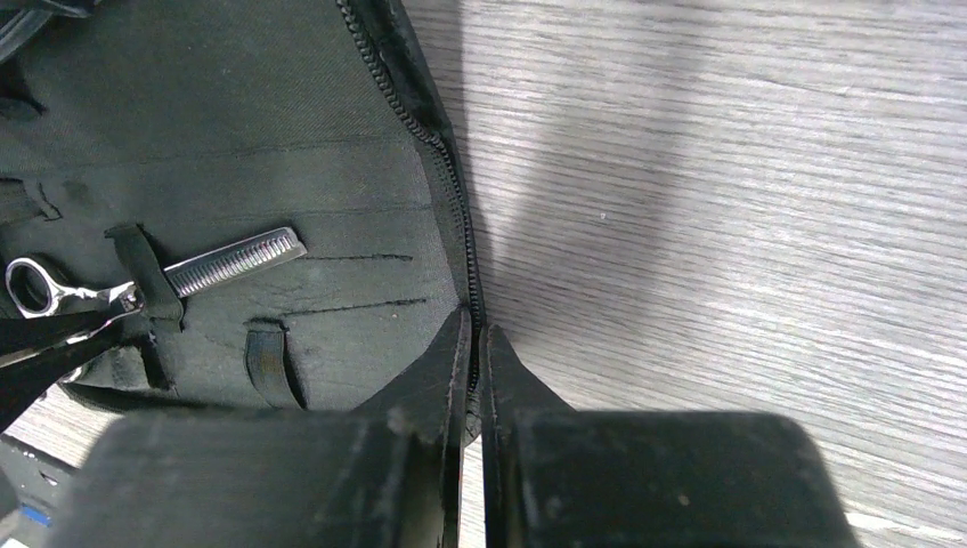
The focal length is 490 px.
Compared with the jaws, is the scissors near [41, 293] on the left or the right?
left
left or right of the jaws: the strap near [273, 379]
left
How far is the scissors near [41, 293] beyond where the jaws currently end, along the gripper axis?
about 0.040 metres
